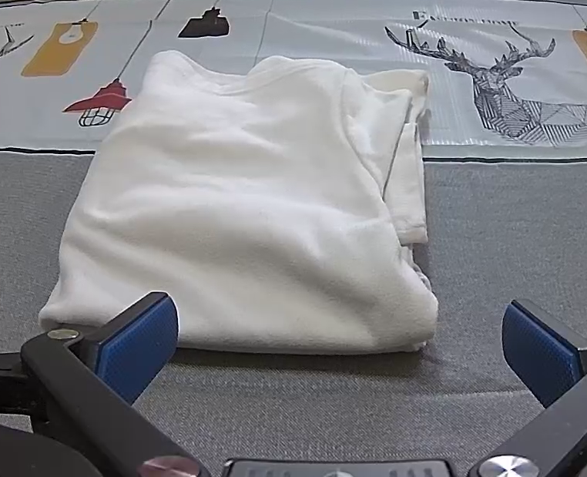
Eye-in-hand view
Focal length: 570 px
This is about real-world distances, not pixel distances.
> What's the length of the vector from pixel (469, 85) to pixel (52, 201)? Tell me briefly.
Just about 14.7 inches.
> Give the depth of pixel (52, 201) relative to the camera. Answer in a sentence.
It's roughly 16.5 inches from the lens.
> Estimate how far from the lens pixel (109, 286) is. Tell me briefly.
Roughly 12.6 inches from the viewpoint.
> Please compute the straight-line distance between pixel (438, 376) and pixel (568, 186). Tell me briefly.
Approximately 7.7 inches.
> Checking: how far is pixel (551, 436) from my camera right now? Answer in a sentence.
I'd say 2.6 inches.
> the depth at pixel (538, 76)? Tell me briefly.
About 20.0 inches.
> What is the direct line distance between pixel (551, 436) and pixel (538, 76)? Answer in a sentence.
The distance is about 20.5 inches.
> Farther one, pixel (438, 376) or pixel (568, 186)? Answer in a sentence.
The more distant is pixel (568, 186).
